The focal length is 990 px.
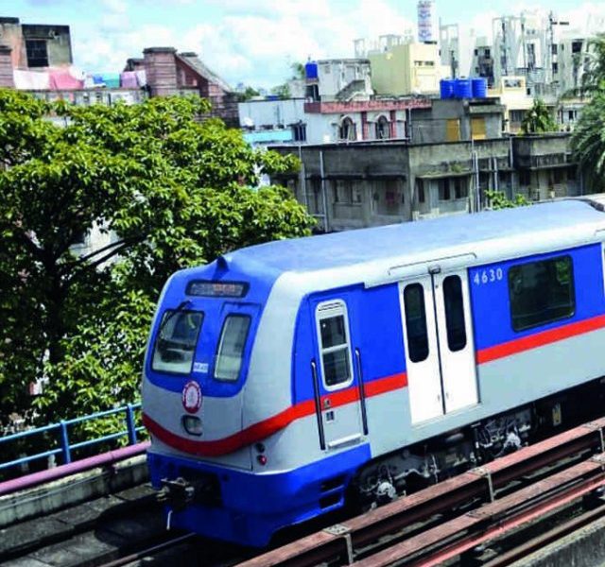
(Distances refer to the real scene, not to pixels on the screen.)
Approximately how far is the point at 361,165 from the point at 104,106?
801 inches

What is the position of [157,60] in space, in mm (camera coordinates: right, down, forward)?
(-6204, -9559, 42281)

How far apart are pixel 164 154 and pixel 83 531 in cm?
821

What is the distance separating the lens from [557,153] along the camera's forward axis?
39.3 meters

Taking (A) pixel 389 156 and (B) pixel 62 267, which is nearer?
(B) pixel 62 267

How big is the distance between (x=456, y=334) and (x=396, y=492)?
70.8 inches

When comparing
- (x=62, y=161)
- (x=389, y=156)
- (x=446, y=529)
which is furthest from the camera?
(x=389, y=156)

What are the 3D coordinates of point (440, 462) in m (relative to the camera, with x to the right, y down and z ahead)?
(1.52, 1.97, 10.85)

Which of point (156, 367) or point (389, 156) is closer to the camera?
point (156, 367)

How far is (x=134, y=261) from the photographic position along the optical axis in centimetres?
1625

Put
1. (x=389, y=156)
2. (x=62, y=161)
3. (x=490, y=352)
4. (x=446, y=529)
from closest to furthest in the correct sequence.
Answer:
(x=446, y=529) < (x=490, y=352) < (x=62, y=161) < (x=389, y=156)

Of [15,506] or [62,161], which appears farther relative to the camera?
[62,161]

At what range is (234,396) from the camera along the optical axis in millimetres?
9039

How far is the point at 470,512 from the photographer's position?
937 centimetres

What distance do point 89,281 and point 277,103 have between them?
43353 millimetres

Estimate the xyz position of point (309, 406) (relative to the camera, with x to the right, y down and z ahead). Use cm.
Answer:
(7, 114, 914)

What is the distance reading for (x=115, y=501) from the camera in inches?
454

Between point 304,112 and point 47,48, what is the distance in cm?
1484

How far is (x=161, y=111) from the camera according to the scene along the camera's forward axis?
1802 centimetres

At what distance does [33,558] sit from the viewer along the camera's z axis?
33.7 ft

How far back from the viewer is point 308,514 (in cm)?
938

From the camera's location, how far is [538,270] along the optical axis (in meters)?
11.5

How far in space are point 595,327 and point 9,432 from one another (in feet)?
32.4
